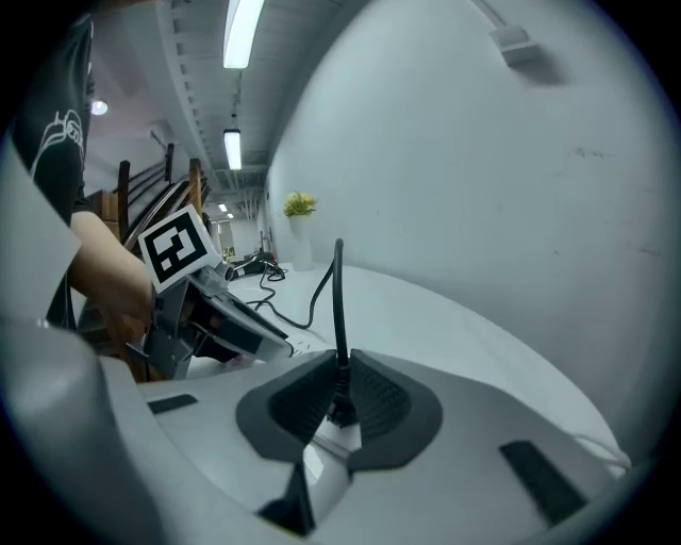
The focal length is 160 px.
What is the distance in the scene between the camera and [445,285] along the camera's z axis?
0.376 m

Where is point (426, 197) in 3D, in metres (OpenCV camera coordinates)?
(0.230, -0.202, 0.383)

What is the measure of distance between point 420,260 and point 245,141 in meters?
3.285

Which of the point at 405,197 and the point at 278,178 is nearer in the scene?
the point at 405,197

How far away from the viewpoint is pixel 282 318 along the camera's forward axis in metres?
0.313

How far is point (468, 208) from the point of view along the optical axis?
295 mm

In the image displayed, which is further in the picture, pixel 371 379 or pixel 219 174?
pixel 219 174

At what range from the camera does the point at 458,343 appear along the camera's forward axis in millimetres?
198

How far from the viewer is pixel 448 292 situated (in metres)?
0.369

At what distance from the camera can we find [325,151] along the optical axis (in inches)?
31.90

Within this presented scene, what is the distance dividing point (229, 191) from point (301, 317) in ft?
15.361

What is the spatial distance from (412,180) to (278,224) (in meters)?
2.331

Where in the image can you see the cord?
(338, 297)

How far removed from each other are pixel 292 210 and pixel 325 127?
2.046 feet

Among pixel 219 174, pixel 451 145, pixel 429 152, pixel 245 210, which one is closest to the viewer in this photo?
pixel 451 145

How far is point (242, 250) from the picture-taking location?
3840 millimetres

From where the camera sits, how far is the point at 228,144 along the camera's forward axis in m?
1.597

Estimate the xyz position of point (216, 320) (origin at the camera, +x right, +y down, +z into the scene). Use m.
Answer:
(-0.125, 0.049, 0.134)
